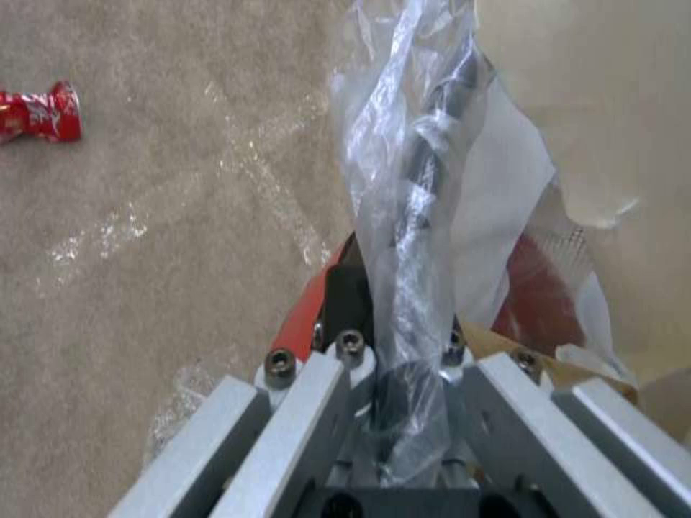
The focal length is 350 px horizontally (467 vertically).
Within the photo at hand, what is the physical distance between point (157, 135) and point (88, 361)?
0.826 ft

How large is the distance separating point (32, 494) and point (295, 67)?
0.578 meters

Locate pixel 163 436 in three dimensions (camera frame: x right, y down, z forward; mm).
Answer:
(-204, 151, 389)

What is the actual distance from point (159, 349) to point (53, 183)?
216mm

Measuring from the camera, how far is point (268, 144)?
566 mm

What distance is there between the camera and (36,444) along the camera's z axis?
0.350m

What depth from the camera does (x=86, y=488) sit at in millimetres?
351

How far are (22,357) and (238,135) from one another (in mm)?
340

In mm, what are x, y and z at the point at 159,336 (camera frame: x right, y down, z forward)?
(-224, 72, 418)

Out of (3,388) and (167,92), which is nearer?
(3,388)

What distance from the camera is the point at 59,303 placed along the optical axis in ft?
1.305

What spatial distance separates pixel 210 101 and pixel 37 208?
0.254 m

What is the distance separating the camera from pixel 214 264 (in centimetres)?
46.9

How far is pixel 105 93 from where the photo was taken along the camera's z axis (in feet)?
1.663

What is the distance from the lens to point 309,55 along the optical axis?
2.218 feet

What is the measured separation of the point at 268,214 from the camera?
0.521 meters

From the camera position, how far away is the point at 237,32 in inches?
25.02

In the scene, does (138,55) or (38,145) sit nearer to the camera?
(38,145)

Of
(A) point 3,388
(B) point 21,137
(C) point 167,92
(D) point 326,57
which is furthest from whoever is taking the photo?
(D) point 326,57

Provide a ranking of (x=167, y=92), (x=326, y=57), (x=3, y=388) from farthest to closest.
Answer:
(x=326, y=57) → (x=167, y=92) → (x=3, y=388)

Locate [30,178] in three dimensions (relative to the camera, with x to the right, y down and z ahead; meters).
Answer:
(-0.397, -0.073, 0.435)

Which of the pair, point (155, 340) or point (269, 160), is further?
point (269, 160)

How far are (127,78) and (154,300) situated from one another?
27.9cm
